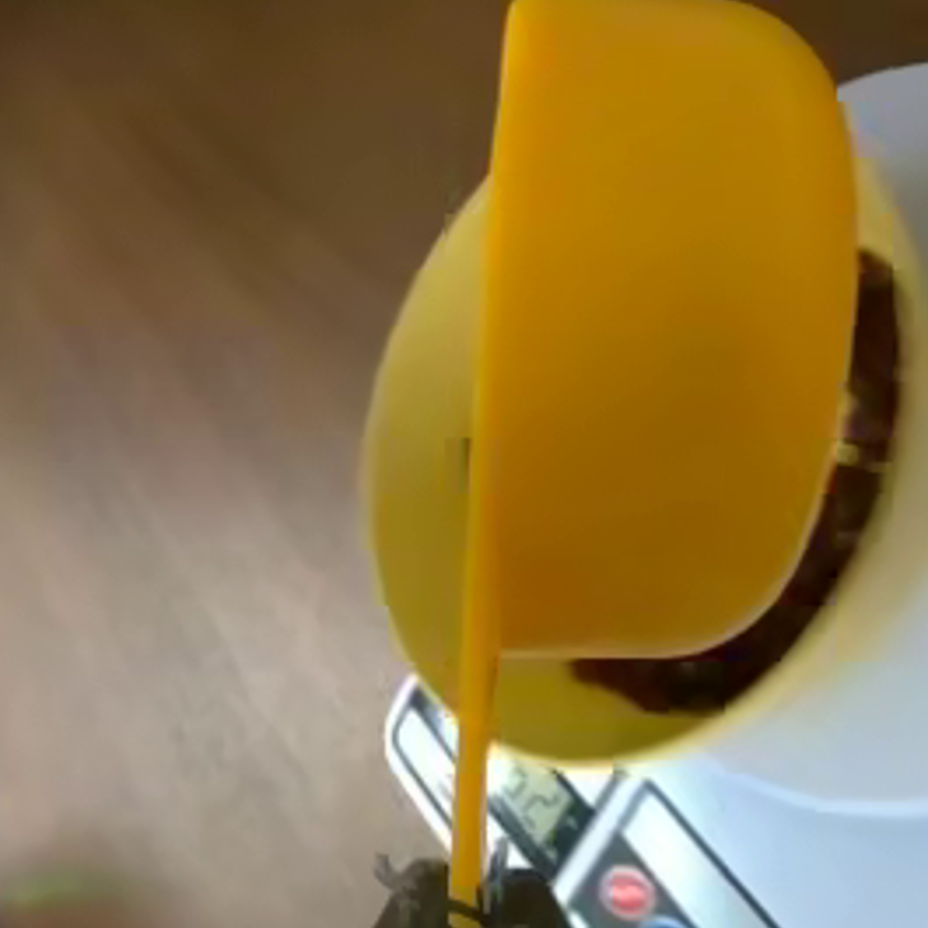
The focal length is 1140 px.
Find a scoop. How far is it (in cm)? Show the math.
Pixel: (667, 215)
Edges: (472, 438), (828, 467)
Size in pixels = √((828 − 472)² + (467 − 438)²) = 357 px
Actual size ≈ 3.3 cm
Depth = focal length × actual size / size in pixels = 1140 × 3.3 / 357 = 10.5 cm
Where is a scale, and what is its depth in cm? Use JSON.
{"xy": [817, 873], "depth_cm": 21.7}
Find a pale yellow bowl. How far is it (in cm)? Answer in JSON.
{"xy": [565, 723], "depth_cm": 18.9}
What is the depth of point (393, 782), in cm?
33.4
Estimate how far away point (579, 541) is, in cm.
10.2
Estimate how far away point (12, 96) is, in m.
0.645
